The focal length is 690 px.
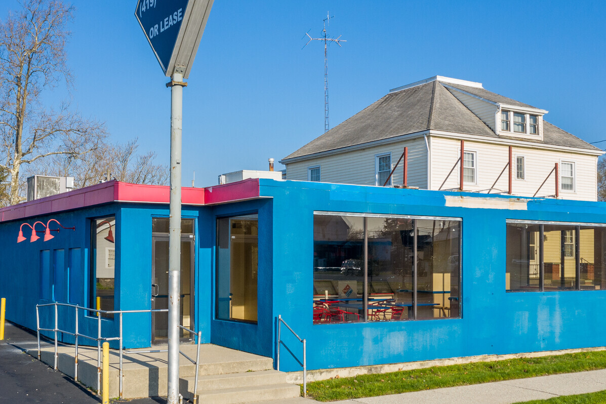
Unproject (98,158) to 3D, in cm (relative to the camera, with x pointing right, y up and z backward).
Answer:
(-1375, 291, -4684)

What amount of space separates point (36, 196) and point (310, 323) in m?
9.59

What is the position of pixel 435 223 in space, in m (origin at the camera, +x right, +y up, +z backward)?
(2.64, -0.43, -13.79)

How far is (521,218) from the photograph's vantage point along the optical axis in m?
14.9

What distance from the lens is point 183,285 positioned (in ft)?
44.8

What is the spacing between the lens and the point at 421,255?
13.6 meters

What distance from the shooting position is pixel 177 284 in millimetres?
9595

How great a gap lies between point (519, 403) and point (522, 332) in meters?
4.96

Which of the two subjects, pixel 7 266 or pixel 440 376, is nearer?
pixel 440 376

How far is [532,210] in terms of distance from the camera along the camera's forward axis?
15.1m

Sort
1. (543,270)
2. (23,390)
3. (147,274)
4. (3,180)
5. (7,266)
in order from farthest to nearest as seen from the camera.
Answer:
1. (3,180)
2. (7,266)
3. (543,270)
4. (147,274)
5. (23,390)

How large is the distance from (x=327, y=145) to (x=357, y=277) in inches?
847

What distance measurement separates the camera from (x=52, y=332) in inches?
597

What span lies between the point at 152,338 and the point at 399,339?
473 centimetres

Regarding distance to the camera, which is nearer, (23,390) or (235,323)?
(23,390)

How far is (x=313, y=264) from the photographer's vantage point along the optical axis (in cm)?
1228

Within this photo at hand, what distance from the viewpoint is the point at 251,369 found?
1133 centimetres

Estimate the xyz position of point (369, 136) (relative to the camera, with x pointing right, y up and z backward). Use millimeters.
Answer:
(3056, 2945, -31790)

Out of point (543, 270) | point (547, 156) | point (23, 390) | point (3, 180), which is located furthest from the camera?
point (3, 180)

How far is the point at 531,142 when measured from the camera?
109ft

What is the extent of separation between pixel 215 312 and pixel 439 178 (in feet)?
58.7

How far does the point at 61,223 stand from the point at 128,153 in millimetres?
38118
